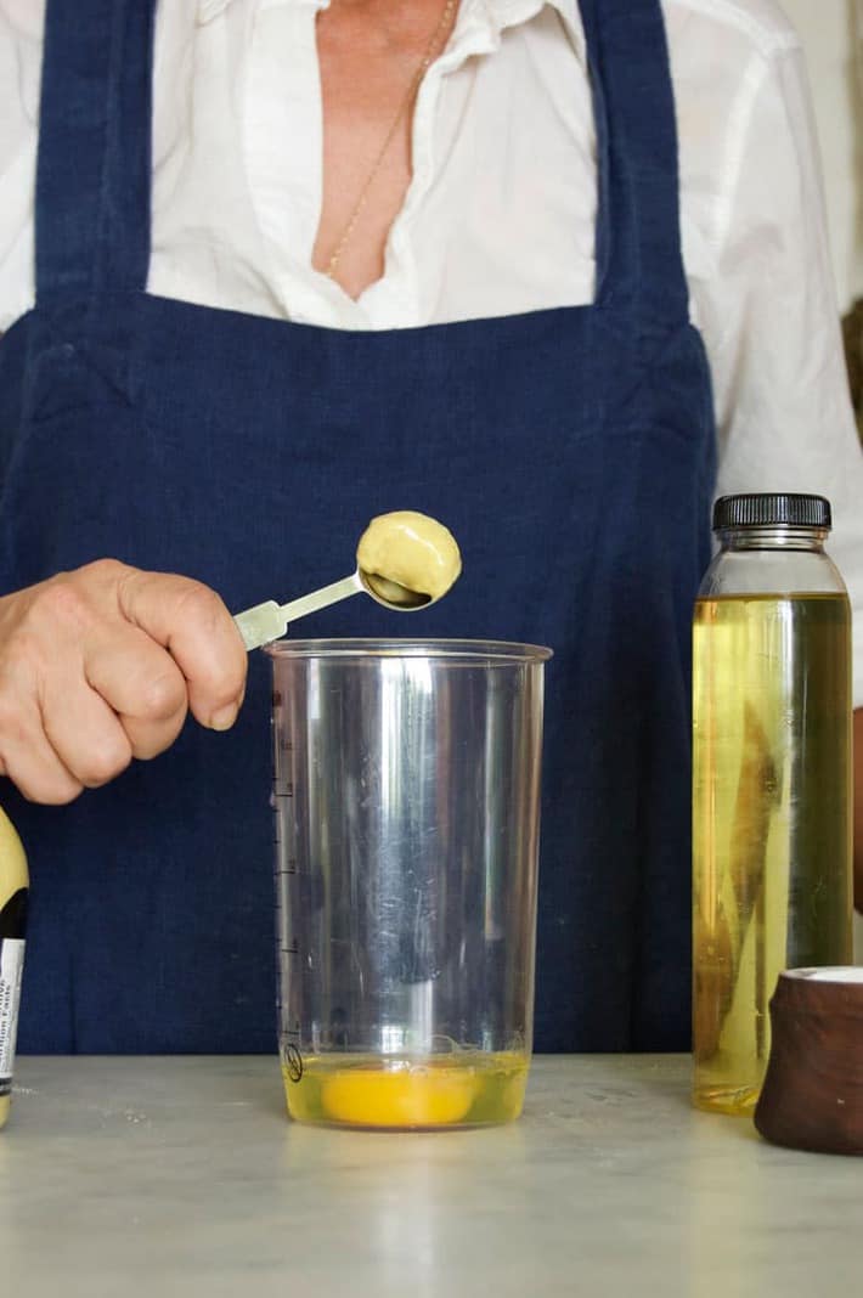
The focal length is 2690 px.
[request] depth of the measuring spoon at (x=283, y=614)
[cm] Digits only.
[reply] 84.8
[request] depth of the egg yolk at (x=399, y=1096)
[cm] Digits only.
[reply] 80.7
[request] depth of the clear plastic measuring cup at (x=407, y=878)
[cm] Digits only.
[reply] 80.6
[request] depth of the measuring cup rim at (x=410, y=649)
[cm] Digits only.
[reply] 80.7
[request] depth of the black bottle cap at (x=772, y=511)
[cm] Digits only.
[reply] 84.3
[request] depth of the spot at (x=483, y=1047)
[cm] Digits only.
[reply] 81.4
